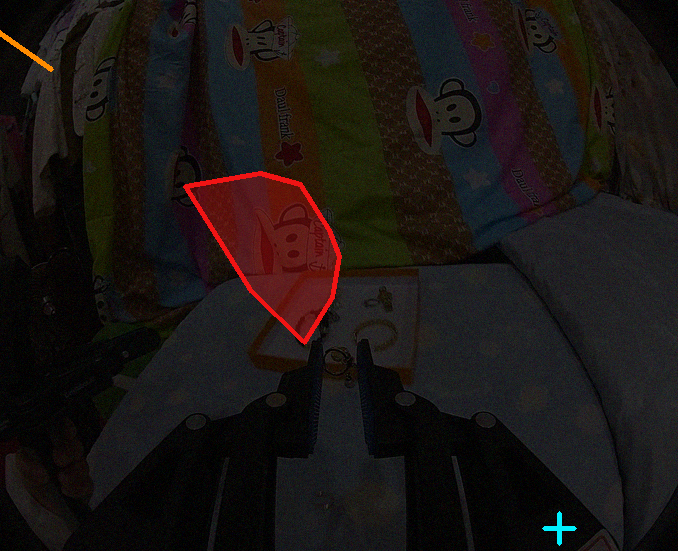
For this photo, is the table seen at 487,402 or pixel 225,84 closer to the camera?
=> table seen at 487,402
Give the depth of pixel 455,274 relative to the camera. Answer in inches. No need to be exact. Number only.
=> 17
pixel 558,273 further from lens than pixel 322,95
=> no
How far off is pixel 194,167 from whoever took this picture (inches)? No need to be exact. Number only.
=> 25
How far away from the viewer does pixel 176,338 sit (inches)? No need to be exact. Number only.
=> 17
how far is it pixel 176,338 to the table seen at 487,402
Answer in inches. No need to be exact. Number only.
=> 20
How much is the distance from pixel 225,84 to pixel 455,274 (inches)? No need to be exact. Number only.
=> 28
